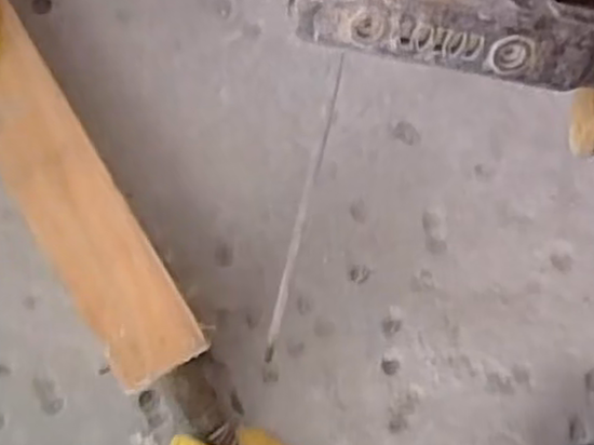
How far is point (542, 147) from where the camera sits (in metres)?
0.56

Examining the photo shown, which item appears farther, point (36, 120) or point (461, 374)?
point (461, 374)

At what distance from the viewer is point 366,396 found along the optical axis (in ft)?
1.73

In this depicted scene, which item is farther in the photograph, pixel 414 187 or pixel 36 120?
pixel 414 187

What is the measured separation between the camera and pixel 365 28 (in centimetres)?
32.4

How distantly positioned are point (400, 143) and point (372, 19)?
0.24 metres

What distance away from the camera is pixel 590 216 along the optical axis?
1.828ft

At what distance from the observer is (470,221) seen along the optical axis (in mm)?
552

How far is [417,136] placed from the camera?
1.825ft

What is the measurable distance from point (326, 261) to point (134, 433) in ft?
0.57

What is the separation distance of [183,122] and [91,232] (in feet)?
0.36

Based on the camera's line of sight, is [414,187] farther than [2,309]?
Yes

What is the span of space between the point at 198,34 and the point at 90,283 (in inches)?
7.62

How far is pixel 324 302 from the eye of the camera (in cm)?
53.3

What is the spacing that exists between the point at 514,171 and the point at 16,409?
0.38 metres

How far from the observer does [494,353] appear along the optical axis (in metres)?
0.54

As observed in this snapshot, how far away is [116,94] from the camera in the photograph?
1.748 ft

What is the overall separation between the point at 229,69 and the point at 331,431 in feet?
0.86

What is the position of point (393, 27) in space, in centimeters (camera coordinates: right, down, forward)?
(4.1, -8.2, 32.4)

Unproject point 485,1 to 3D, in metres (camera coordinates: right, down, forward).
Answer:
(0.081, -0.095, 0.330)

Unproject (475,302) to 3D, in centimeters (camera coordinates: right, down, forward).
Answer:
(12.6, 5.7, 54.2)
